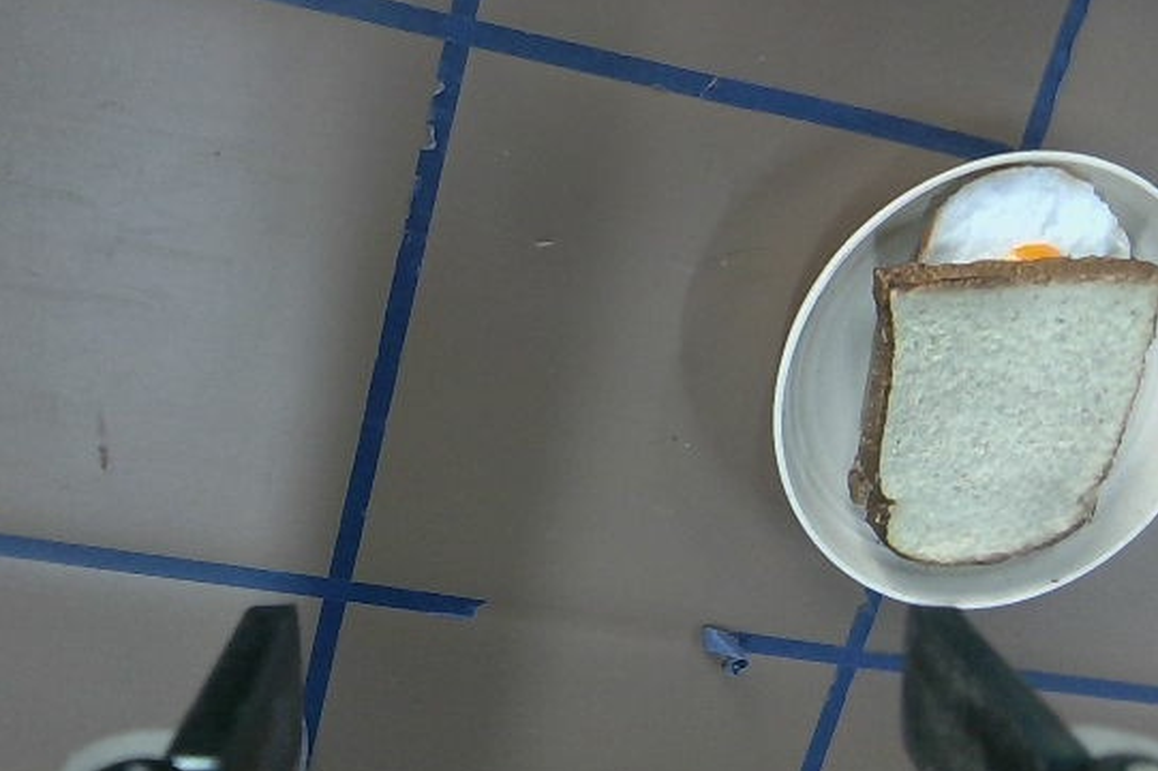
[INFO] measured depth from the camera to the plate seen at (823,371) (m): 0.415
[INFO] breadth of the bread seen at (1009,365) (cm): 10.7
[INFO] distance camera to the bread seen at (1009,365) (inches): 15.1
